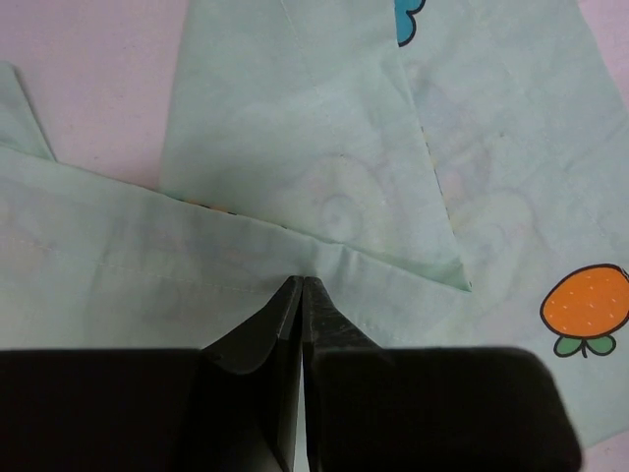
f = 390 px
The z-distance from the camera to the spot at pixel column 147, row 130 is 0.13m.
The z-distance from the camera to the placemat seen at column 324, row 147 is 0.13m.
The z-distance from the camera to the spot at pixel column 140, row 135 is 0.13m.
